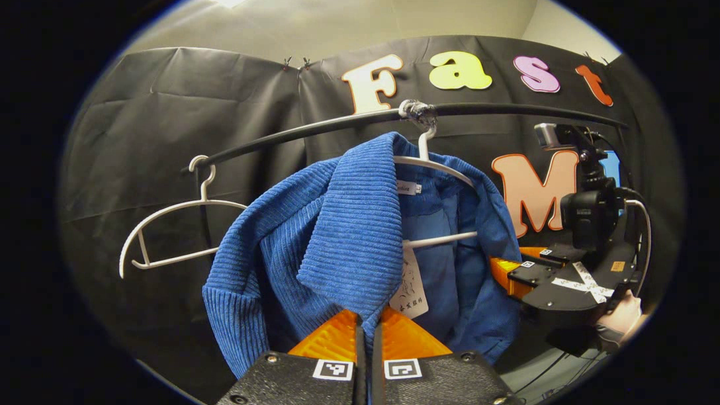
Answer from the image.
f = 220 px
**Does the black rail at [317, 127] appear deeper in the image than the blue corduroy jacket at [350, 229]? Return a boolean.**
true

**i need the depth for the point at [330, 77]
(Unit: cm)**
I'd estimate 78.3 centimeters.

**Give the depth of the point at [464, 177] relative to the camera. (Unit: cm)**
Its depth is about 23.4 centimeters.

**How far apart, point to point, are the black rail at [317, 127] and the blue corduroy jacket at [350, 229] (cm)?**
They're about 18.5 centimeters apart.

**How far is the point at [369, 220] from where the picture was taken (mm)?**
119 millimeters.

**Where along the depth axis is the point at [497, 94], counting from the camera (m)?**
Close to 0.513 meters.

